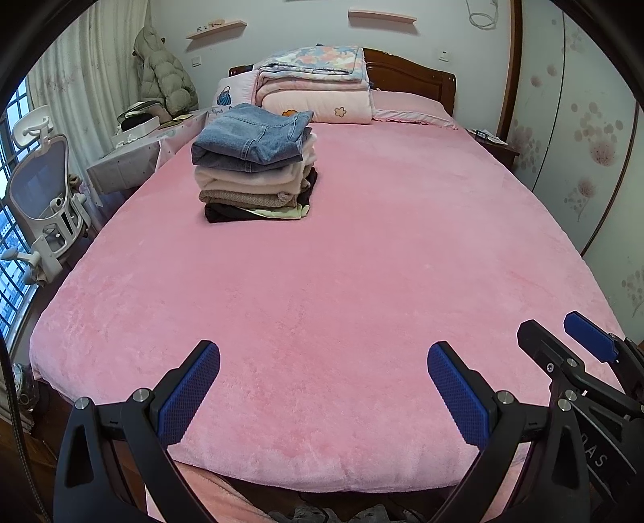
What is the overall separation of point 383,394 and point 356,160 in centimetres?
78.9

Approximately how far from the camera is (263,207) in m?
0.58

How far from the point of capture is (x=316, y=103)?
1.11 metres

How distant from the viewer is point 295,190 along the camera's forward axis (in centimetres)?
54.0

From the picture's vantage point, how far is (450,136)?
3.753ft

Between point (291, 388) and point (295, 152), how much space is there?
1.443 feet

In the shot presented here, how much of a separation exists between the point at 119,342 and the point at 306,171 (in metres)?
0.63

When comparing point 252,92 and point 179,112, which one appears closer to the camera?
point 252,92

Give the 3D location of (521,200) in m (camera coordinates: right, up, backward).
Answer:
(0.772, 0.279, -0.695)

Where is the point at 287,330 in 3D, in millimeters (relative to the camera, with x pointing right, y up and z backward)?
(-51, -89, -375)

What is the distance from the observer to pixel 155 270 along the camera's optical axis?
481 mm

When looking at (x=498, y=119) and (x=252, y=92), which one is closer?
(x=252, y=92)

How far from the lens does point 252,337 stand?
0.37 m

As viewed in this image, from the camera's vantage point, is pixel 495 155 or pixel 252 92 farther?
pixel 495 155

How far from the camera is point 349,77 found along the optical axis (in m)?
0.99

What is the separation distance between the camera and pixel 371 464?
0.23 metres

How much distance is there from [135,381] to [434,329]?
511 millimetres
